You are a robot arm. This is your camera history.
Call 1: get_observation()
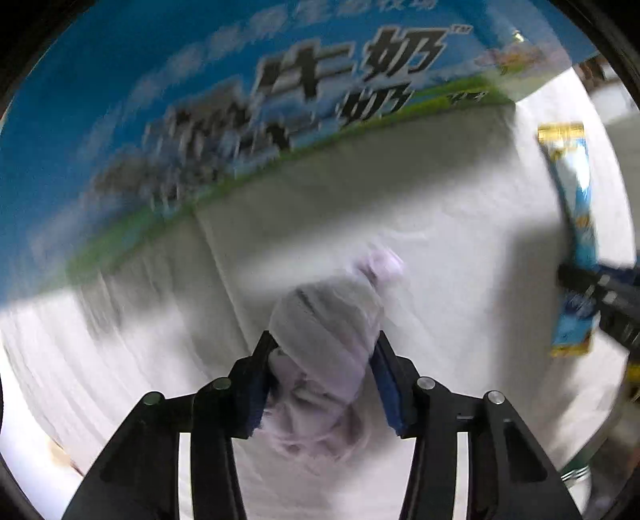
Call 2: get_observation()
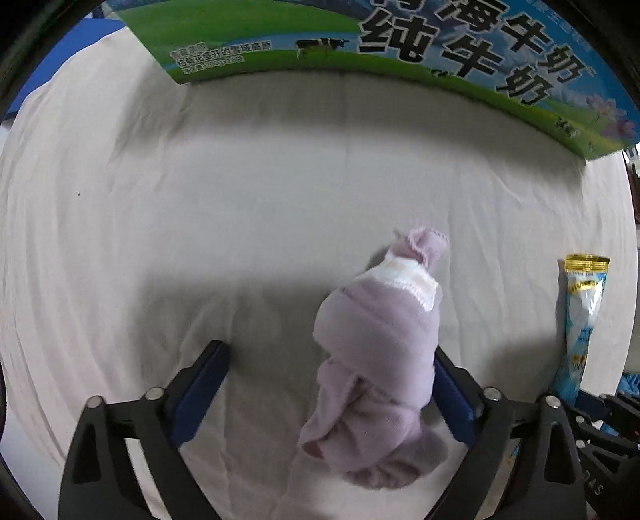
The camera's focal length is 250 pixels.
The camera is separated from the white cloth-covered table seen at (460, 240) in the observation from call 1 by 97 mm.
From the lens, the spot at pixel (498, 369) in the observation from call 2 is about 93 mm away.
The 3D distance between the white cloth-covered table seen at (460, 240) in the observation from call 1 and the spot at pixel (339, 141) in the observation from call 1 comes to 69 mm.
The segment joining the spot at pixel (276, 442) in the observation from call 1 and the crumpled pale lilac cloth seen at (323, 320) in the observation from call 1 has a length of 66 mm.
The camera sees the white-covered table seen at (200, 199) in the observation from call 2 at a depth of 104 mm.
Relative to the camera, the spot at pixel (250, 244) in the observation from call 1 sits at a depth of 102 mm.
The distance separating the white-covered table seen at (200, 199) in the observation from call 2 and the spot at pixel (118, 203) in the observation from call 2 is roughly 66 mm.
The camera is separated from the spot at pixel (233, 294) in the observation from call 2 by 102 mm.
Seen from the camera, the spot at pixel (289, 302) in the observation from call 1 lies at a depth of 91 mm.
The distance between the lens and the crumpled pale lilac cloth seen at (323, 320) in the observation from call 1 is 89 mm.
